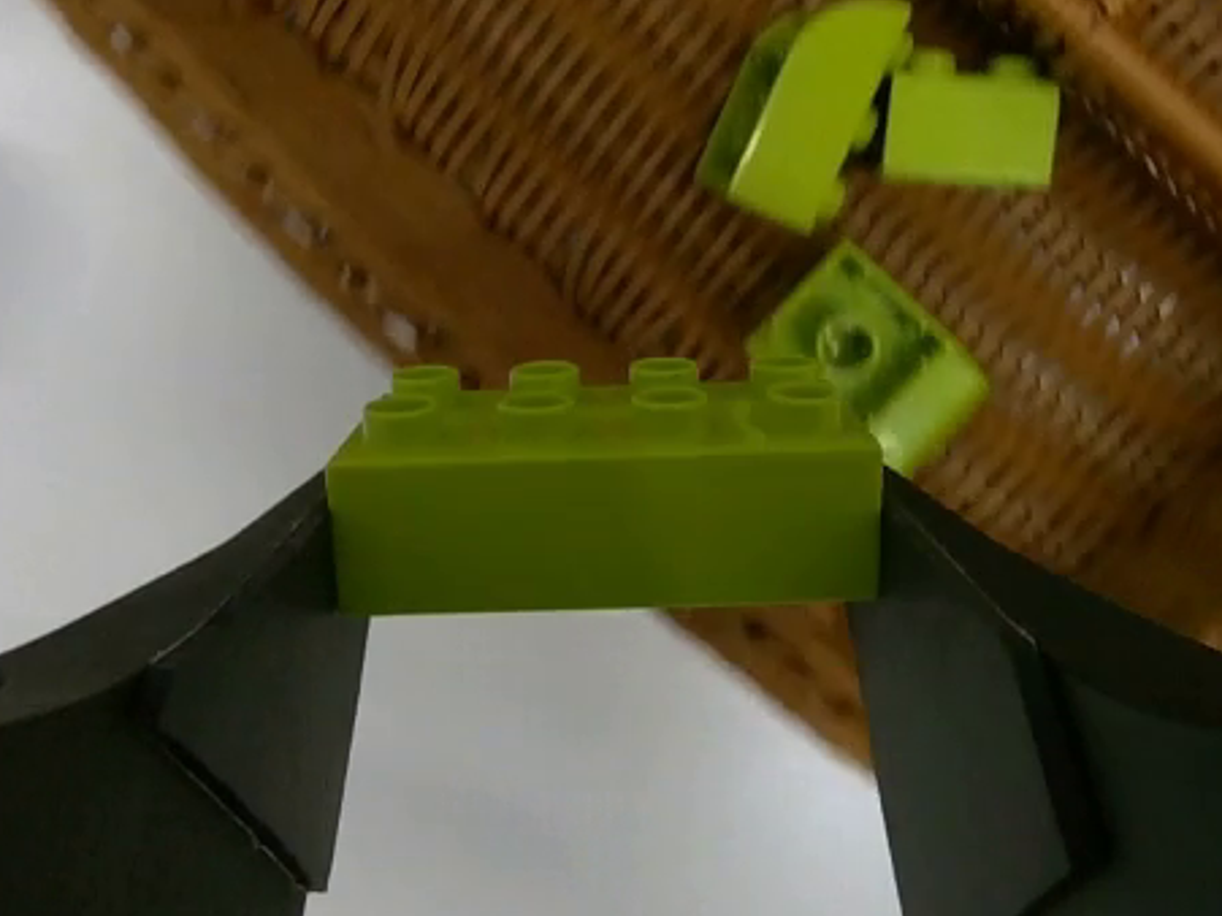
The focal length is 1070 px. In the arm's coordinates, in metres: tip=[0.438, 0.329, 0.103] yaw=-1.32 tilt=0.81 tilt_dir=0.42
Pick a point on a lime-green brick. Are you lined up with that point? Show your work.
Lime-green brick: at (673, 489)
Going straight down, the gripper lands at: (609, 482)
Error right in the image ≈ 0.013 m
Error up in the image ≈ 0.005 m
Image right, in the arm's axes = (cos(yaw), sin(yaw)) = (cos(-1.32), sin(-1.32)) = (0.248, -0.969)
Image up, in the arm's axes = (-sin(yaw), cos(yaw)) = (0.969, 0.248)
Move = error right × image right + error up × image up = 0.013 × (0.248, -0.969) + 0.005 × (0.969, 0.248) = (0.008, -0.011) m
Target = tip + move = (0.438, 0.329) + (0.008, -0.011) = (0.446, 0.318) m
Length of the move = √(0.008² + (-0.011)²) = 0.014 m
Lined up (within 0.02 m)? 0.014 < 0.02, so yes
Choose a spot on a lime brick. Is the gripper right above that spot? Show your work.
Lime brick: at (914, 383)
Going straight down, the gripper lands at: (609, 482)
Error right in the image ≈ 0.048 m
Error up in the image ≈ 0.005 m
Image right, in the arm's axes = (cos(yaw), sin(yaw)) = (cos(-1.32), sin(-1.32)) = (0.248, -0.969)
Image up, in the arm's axes = (-sin(yaw), cos(yaw)) = (0.969, 0.248)
Move = error right × image right + error up × image up = 0.048 × (0.248, -0.969) + 0.005 × (0.969, 0.248) = (0.017, -0.045) m
Target = tip + move = (0.438, 0.329) + (0.017, -0.045) = (0.455, 0.284) m
Length of the move = √(0.017² + (-0.045)²) = 0.048 m
Lined up (within 0.02 m)? 0.048 ≥ 0.02, so no
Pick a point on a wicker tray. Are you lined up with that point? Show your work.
Wicker tray: at (451, 112)
Going straight down, the gripper lands at: (609, 482)
Error right in the image ≈ -0.057 m
Error up in the image ≈ 0.067 m
Image right, in the arm's axes = (cos(yaw), sin(yaw)) = (cos(-1.32), sin(-1.32)) = (0.248, -0.969)
Image up, in the arm's axes = (-sin(yaw), cos(yaw)) = (0.969, 0.248)
Move = error right × image right + error up × image up = -0.057 × (0.248, -0.969) + 0.067 × (0.969, 0.248) = (0.051, 0.072) m
Target = tip + move = (0.438, 0.329) + (0.051, 0.072) = (0.489, 0.401) m
Length of the move = √(0.051² + 0.072²) = 0.088 m
Lined up (within 0.02 m)? 0.088 ≥ 0.02, so no
